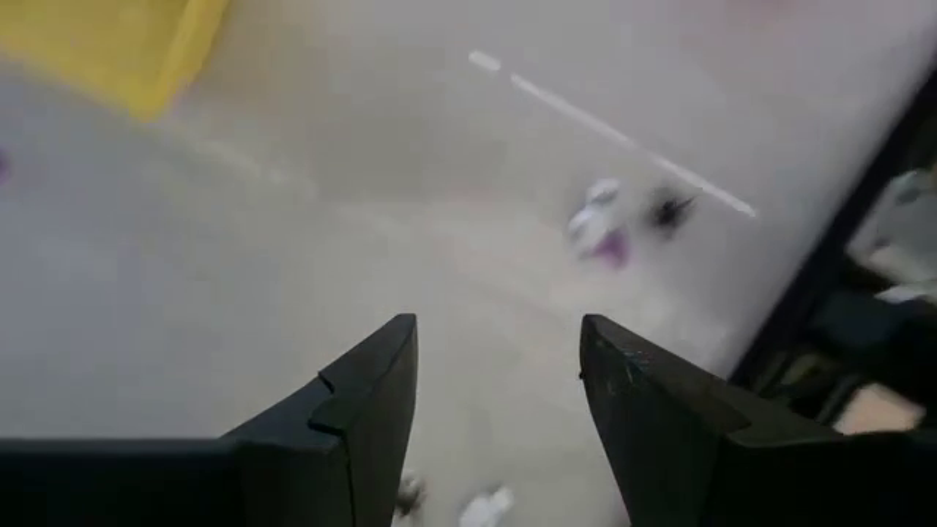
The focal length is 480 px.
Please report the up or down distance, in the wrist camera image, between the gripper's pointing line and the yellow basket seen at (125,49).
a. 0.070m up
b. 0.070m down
a
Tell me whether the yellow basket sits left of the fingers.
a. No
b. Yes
b
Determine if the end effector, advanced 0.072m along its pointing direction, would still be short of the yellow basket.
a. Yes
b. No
a
